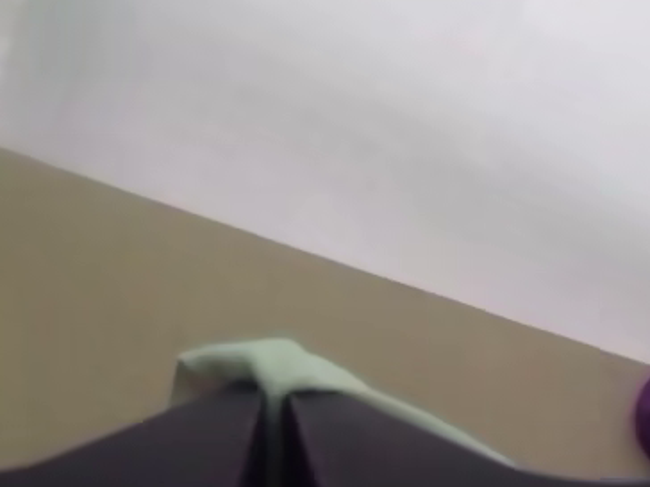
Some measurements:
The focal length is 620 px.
Input: Taking depth into account, what's the distance between point (90,0) and point (220,302) (millimetres)?
Output: 304 mm
Input: Looking from the camera, how much further away is point (488,393) than point (220,302) (millimetres)?
Output: 87 mm
Input: What is the depth value of point (241,154) (millimetres)?
Output: 627 mm
Input: Give an estimate of the distance between point (581,430) and point (341,61). [millimetres]
Output: 443 mm
